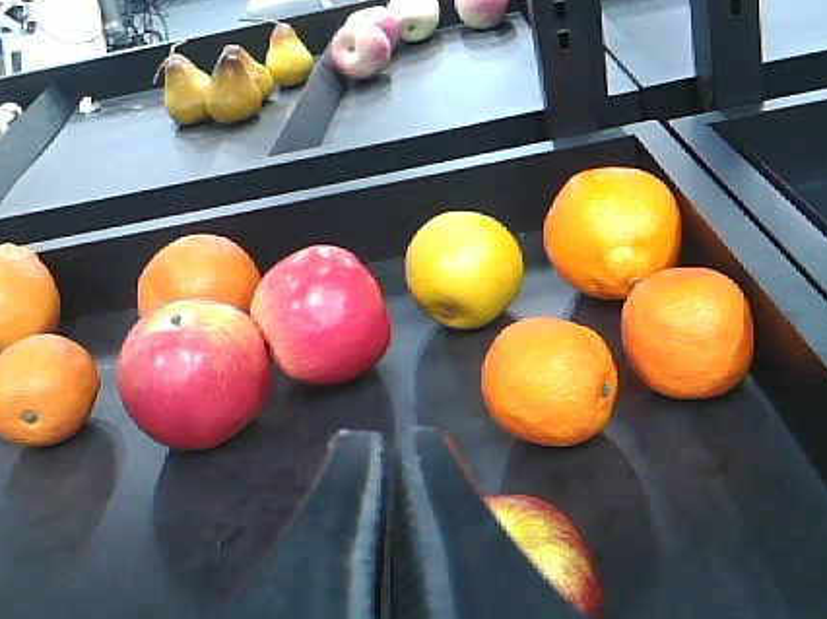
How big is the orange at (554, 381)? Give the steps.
Physical size ≈ 7.3 cm
Edges: (482, 381), (616, 381)
Apparent size = 616 − 482 = 134 px
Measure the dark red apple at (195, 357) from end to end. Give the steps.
Physical size ≈ 9.5 cm
Edges: (195, 299), (195, 449)
Apparent size = 449 − 299 = 150 px
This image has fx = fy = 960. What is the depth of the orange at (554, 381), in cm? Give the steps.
Depth = focal length × physical size ÷ apparent size = 960 × 7.3 ÷ 134 = 52.3 cm
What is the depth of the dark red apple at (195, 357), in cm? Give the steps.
Depth = focal length × physical size ÷ apparent size = 960 × 9.5 ÷ 150 = 60.8 cm
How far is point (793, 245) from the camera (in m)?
0.566
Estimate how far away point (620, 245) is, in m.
0.637
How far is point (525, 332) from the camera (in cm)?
53.7
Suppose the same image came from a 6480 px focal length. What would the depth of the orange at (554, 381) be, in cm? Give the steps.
Depth = focal length × physical size ÷ apparent size = 6480 × 7.3 ÷ 134 = 353.0 cm
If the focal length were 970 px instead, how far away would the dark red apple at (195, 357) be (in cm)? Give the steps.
Depth = focal length × physical size ÷ apparent size = 970 × 9.5 ÷ 150 = 61.4 cm
